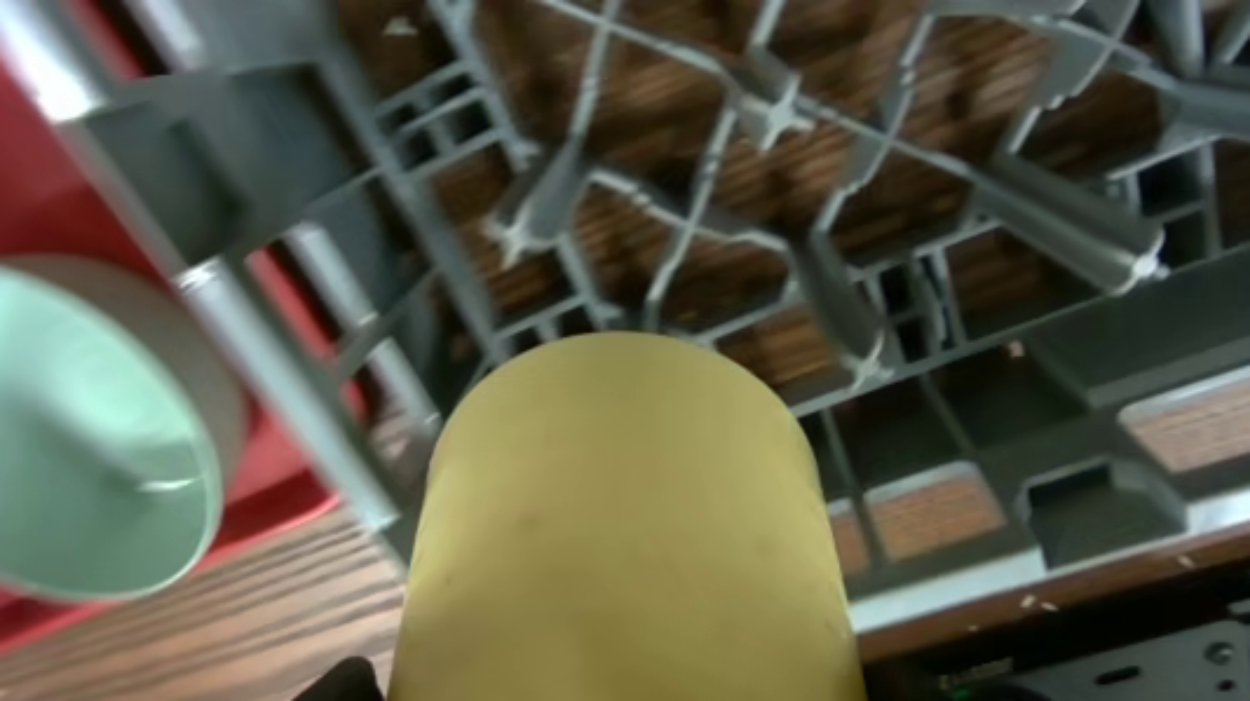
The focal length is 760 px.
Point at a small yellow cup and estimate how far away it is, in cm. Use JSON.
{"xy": [627, 540], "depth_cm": 8.5}
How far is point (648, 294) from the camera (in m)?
0.239
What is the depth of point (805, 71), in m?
0.207
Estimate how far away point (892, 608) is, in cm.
17.2
